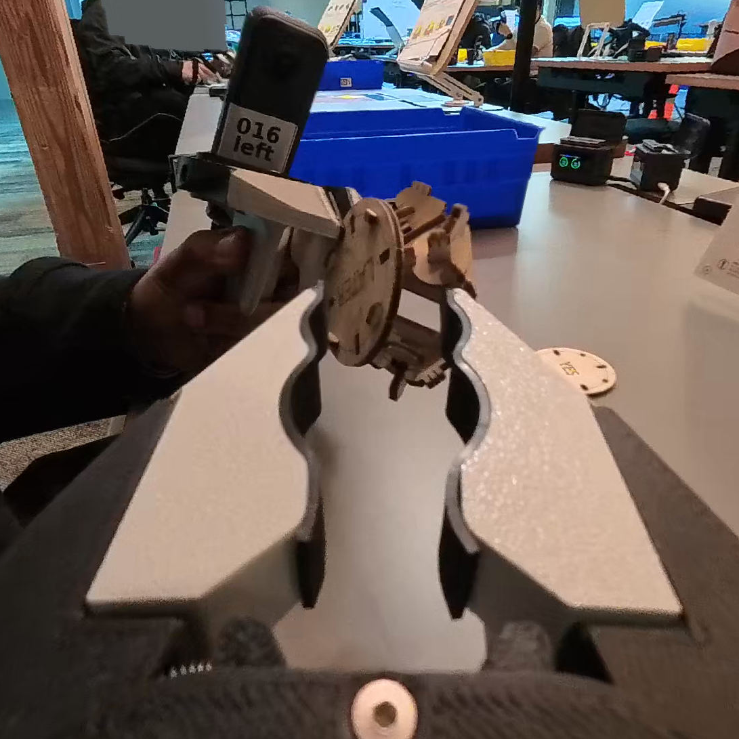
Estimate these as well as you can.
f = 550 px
The camera is separated from the spot at 635,78 by 2.33 m.
The camera is separated from the spot at 290,640 by 0.19 m.
The camera is separated from the spot at 278,503 by 0.08 m.
The camera is separated from the spot at 3,519 by 0.25 m.
The camera is separated from the spot at 488,478 by 0.08 m.
